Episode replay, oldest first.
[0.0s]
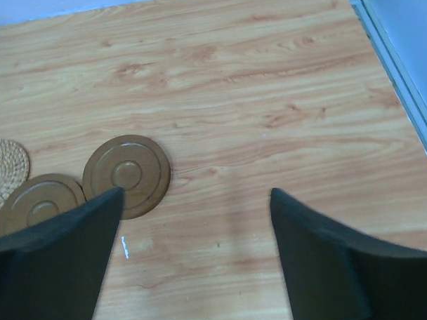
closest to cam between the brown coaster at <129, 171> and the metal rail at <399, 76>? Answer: brown coaster
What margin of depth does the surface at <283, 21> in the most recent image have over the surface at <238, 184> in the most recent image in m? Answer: 0.098
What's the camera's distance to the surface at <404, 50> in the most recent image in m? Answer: 0.412
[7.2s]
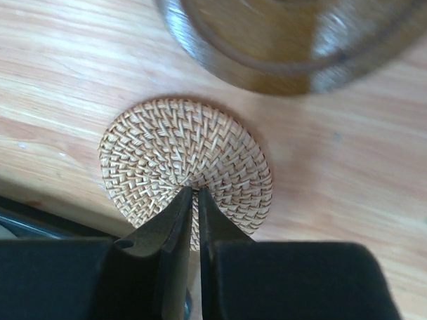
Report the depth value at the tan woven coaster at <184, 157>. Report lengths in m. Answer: 0.143
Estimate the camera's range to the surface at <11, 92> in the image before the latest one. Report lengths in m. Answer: 0.408
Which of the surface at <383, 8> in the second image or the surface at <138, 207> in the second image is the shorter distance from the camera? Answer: surface at <383, 8> in the second image
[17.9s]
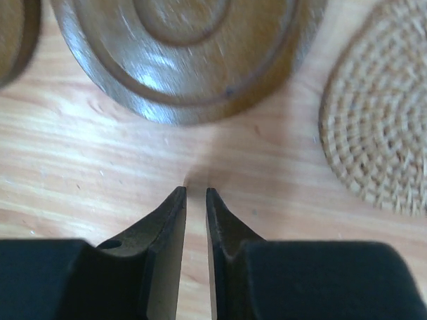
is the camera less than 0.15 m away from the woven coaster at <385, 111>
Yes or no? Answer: Yes
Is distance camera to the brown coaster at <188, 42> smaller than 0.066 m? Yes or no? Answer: No
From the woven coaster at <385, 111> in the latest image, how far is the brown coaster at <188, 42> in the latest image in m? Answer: 0.089
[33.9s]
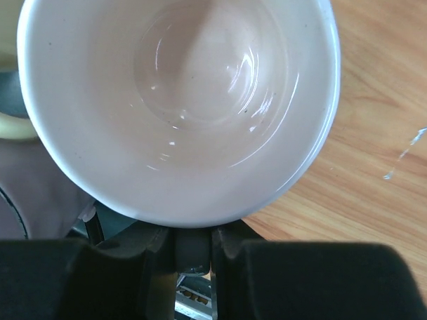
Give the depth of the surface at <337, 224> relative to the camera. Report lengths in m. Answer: 0.205
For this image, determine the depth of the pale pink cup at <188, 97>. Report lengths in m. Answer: 0.143
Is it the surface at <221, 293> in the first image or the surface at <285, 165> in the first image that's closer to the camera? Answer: surface at <221, 293> in the first image
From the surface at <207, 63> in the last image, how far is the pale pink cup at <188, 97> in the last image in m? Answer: 0.021
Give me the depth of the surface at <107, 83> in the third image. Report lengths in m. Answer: 0.123
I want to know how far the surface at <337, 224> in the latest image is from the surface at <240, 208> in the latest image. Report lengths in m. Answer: 0.147
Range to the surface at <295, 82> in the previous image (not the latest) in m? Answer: 0.120
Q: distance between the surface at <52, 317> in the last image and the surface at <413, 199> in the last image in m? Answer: 0.230
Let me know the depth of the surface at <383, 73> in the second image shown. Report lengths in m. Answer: 0.110
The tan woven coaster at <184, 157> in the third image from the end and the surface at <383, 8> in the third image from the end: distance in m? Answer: 0.101
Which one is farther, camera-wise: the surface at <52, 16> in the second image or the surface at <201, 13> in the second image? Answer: surface at <52, 16> in the second image
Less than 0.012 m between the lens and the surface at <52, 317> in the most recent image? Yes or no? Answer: No
